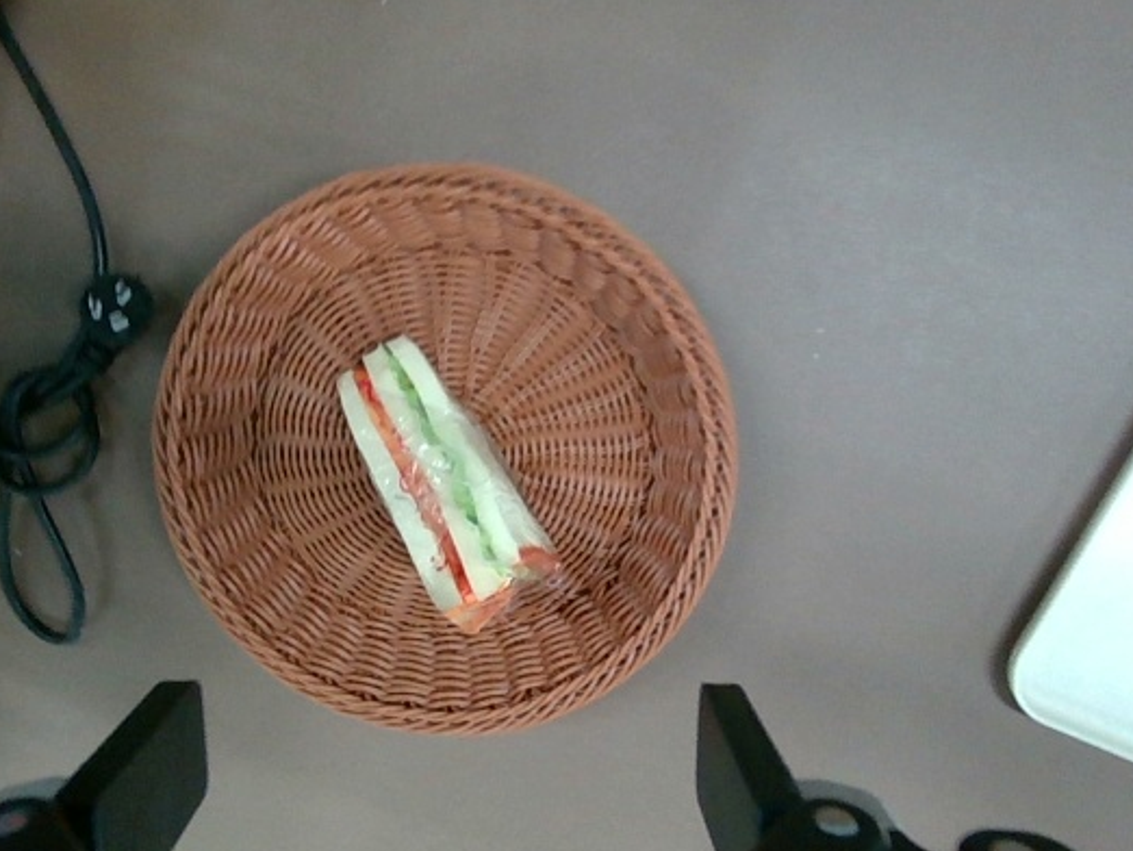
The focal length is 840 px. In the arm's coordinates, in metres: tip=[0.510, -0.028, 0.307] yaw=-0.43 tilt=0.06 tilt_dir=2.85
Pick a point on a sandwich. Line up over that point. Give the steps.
Sandwich: pixel (467, 528)
Spot straight below the gripper: (525, 429)
Error right in the picture: about -0.022 m
Error up in the picture: about -0.027 m
Picture right, in the arm's axes = (cos(yaw), sin(yaw)) = (cos(-0.43), sin(-0.43)) = (0.909, -0.417)
Picture up, in the arm's axes = (-sin(yaw), cos(yaw)) = (0.417, 0.909)
Move = error right * picture right + error up * picture up = -0.022 * (0.909, -0.417) + (-0.027) * (0.417, 0.909) = (-0.031, -0.015) m
New position = tip + move = (0.510, -0.028) + (-0.031, -0.015) = (0.479, -0.043) m
Distance to move = sqrt((-0.031)^2 + (-0.015)^2) = 0.034 m
Already lined up (within 0.02 m)? 0.034 >= 0.02, so no
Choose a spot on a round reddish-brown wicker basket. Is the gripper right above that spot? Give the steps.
Round reddish-brown wicker basket: pixel (554, 326)
Spot straight below the gripper: (525, 429)
Error right in the picture: about 0.016 m
Error up in the picture: about 0.055 m
Picture right, in the arm's axes = (cos(yaw), sin(yaw)) = (cos(-0.43), sin(-0.43)) = (0.909, -0.417)
Picture up, in the arm's axes = (-sin(yaw), cos(yaw)) = (0.417, 0.909)
Move = error right * picture right + error up * picture up = 0.016 * (0.909, -0.417) + 0.055 * (0.417, 0.909) = (0.037, 0.043) m
New position = tip + move = (0.510, -0.028) + (0.037, 0.043) = (0.547, 0.015) m
Distance to move = sqrt(0.037^2 + 0.043^2) = 0.057 m
Lined up (within 0.02 m)? 0.057 >= 0.02, so no
